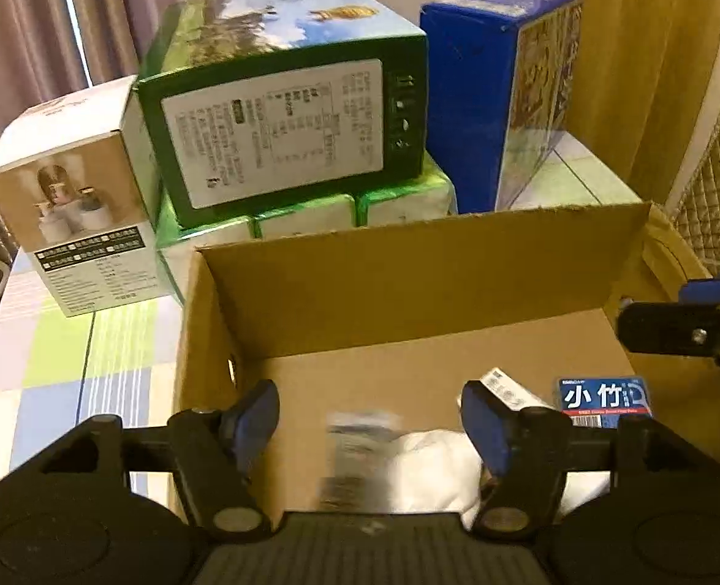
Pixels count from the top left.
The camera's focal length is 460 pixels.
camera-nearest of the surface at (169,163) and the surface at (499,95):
the surface at (169,163)
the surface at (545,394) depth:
342 millimeters
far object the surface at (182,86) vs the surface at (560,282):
the surface at (560,282)
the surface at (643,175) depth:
831 millimeters
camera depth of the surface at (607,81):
619 millimeters
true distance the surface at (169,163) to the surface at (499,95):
275 millimeters
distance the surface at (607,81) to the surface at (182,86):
672 millimeters
